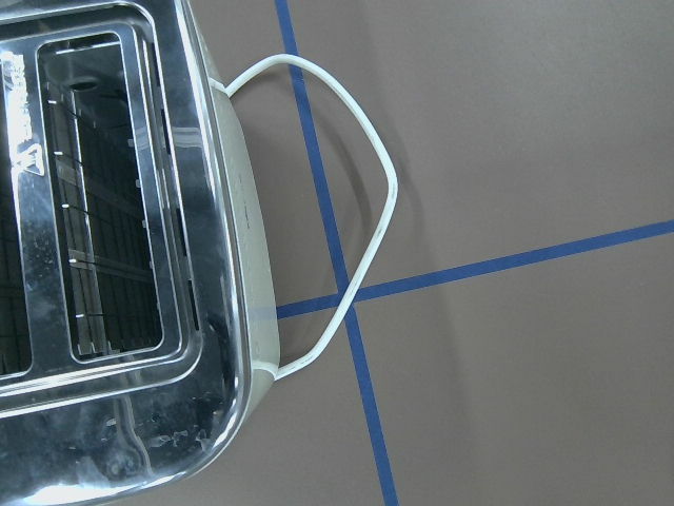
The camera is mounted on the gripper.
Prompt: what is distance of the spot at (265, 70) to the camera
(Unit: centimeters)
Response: 40.8 centimeters.

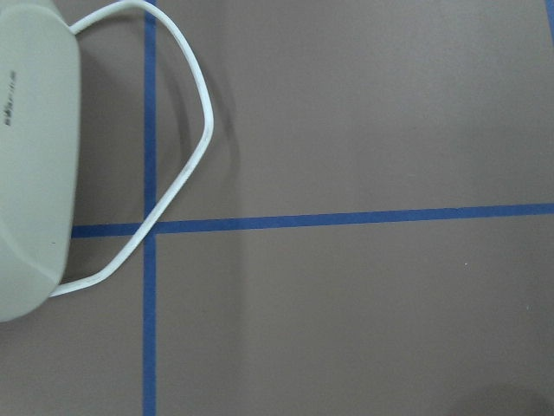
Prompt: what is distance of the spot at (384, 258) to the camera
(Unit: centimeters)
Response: 34.8 centimeters.

